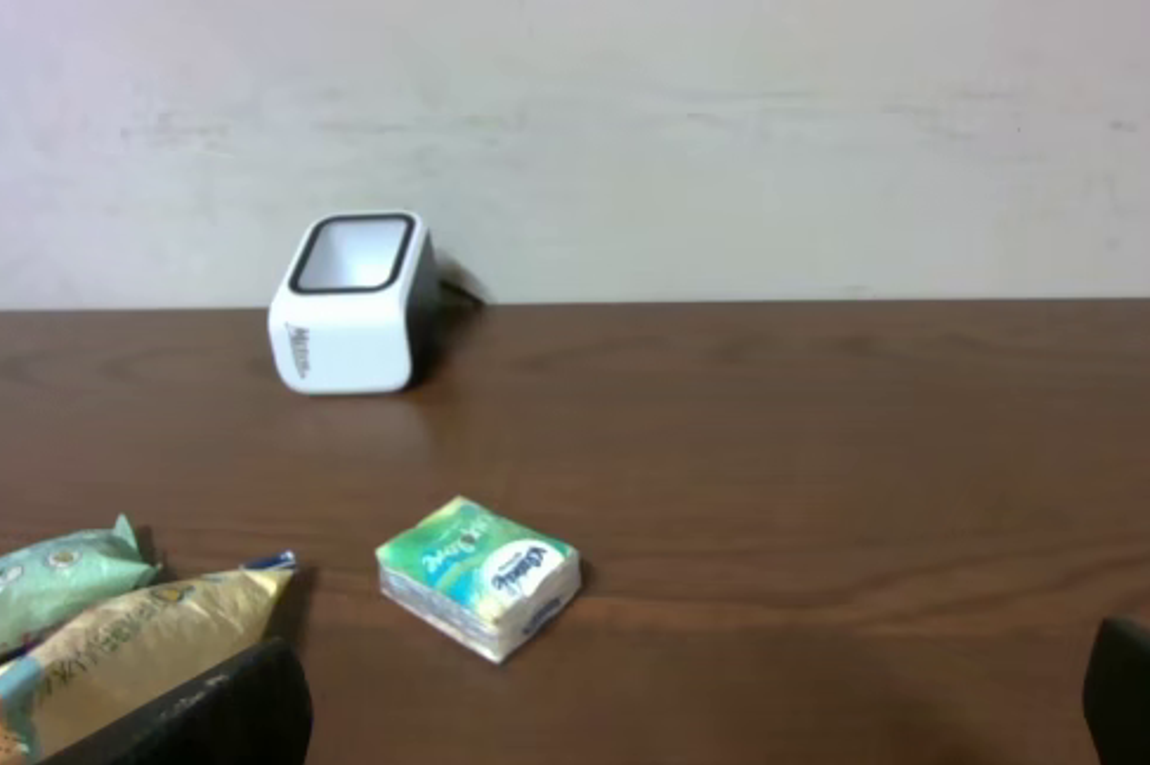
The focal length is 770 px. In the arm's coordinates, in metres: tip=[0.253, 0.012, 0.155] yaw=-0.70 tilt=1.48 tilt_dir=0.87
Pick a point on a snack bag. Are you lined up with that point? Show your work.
Snack bag: pixel (12, 598)
Spot straight below the gripper: below the image
Error right in the image ≈ -0.266 m
Error up in the image ≈ 0.155 m
Image right, in the arm's axes = (cos(yaw), sin(yaw)) = (cos(-0.70), sin(-0.70)) = (0.765, -0.644)
Image up, in the arm's axes = (-sin(yaw), cos(yaw)) = (0.644, 0.765)
Move = error right · image right + error up · image up = -0.266 · (0.765, -0.644) + 0.155 · (0.644, 0.765) = (-0.104, 0.290) m
Goal = tip + move = (0.253, 0.012) + (-0.104, 0.290) = (0.149, 0.302) m
Length of the move = √((-0.104)² + 0.290²) = 0.308 m
Lined up (within 0.02 m)? 0.308 ≥ 0.02, so no
